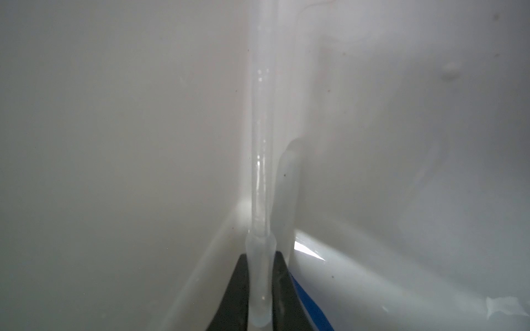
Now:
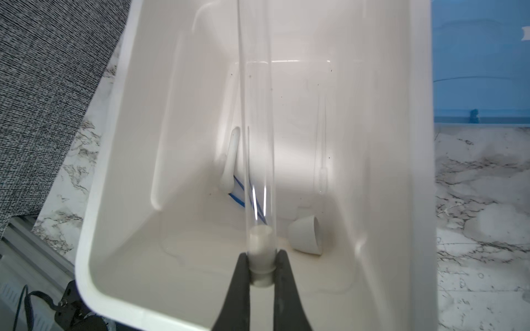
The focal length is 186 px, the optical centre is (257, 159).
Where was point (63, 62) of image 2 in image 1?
out of view
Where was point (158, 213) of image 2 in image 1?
out of view
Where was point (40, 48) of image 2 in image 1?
out of view
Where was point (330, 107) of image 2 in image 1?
out of view
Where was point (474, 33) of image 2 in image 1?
out of view
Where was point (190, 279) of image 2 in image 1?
out of view
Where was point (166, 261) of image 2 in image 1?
out of view
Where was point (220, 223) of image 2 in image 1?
out of view
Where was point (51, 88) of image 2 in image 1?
out of view
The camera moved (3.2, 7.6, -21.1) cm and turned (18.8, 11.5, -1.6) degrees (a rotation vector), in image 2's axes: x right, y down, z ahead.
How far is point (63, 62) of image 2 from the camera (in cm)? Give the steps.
Match in image 1: out of view, so can't triangulate
Estimated depth: about 39.4 cm
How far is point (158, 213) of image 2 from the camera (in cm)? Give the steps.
Match in image 1: out of view, so can't triangulate
Estimated depth: about 20.4 cm
